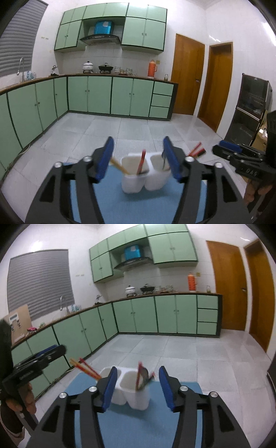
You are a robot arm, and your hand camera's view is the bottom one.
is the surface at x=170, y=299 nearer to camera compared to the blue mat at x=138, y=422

No

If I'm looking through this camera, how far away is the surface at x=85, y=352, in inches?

63.9 inches

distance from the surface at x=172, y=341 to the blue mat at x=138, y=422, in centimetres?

162.0 centimetres

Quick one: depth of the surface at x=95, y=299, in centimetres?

235.4 centimetres

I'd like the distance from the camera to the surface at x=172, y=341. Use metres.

1.745 metres

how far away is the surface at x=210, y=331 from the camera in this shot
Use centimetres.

156.3 centimetres

